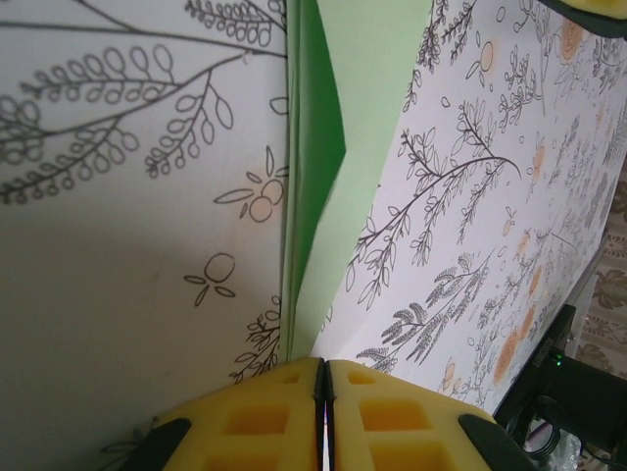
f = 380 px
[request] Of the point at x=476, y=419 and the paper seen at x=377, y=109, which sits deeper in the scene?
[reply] The paper seen at x=377, y=109.
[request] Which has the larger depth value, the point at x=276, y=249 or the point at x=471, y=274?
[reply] The point at x=471, y=274.
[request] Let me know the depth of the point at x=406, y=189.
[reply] ~4.2 inches.
